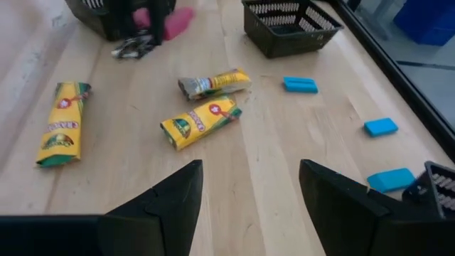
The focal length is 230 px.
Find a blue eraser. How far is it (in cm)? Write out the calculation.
Pixel: (394, 180)
Opposite edges: (389, 170), (393, 190)
Span in the image = sqrt((393 - 389)^2 + (190 - 170)^2) = 20 px
Real span: about 2.4 cm
Distance = focal length * real span / span in the image = 230 * 2.4 / 20 = 27.6 cm
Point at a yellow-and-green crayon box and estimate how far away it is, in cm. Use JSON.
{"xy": [59, 151], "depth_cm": 21.0}
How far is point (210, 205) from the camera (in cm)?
22.6
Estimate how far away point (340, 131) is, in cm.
32.0
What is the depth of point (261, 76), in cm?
36.2
